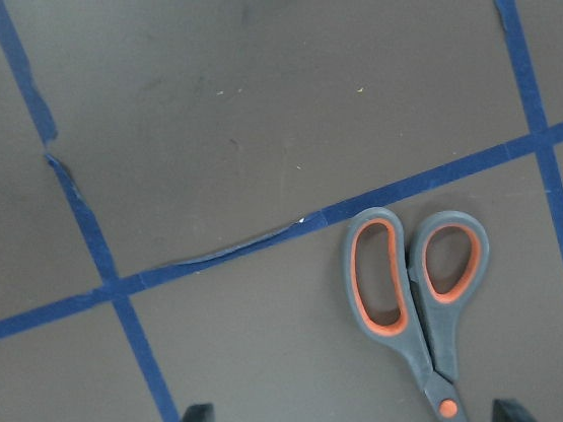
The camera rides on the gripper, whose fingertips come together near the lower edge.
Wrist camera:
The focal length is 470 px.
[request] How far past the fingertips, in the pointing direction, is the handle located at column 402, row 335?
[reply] 10.1 cm.
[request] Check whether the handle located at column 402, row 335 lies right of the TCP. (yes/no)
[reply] Yes.
